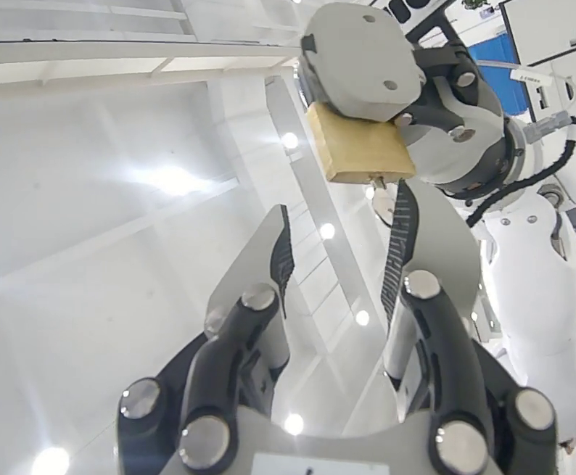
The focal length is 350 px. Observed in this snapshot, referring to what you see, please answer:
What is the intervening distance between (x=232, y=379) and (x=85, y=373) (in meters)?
3.25

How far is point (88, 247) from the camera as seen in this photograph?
9.513 feet

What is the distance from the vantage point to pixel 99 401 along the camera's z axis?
9.246ft

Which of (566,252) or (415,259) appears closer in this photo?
(415,259)

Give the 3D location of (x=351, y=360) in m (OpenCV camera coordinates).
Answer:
(0.895, 1.680, 4.921)

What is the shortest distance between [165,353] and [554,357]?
129.17 inches

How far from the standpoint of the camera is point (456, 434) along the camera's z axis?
0.07 m

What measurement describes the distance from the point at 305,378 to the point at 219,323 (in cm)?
444.2

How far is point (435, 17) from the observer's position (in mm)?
203

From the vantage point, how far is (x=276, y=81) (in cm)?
462.3

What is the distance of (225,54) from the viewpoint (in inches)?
139.14

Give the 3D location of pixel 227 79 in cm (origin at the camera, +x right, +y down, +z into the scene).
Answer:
(-69.3, -183.6, 393.1)

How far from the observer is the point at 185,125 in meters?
3.74

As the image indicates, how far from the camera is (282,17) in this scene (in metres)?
4.82

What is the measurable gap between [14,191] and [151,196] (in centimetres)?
105.0

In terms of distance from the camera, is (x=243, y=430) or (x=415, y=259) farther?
(x=415, y=259)

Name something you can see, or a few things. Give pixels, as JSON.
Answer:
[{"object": "key", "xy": [379, 181]}]

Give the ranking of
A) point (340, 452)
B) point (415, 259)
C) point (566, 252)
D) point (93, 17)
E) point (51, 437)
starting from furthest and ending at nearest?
point (93, 17) > point (51, 437) > point (566, 252) > point (415, 259) > point (340, 452)
